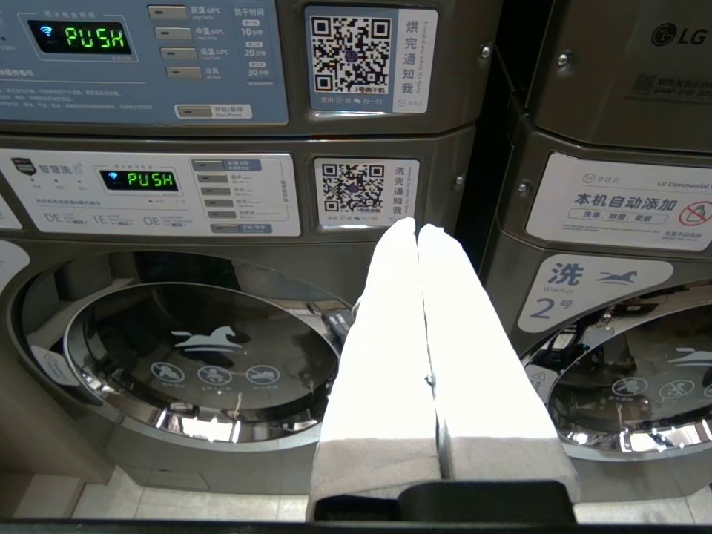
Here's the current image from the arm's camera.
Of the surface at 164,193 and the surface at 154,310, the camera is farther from the surface at 154,310.
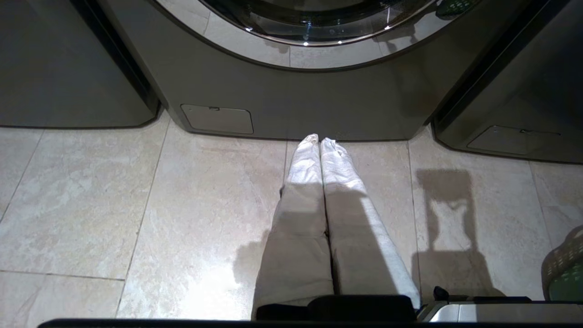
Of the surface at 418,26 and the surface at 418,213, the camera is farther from the surface at 418,213.
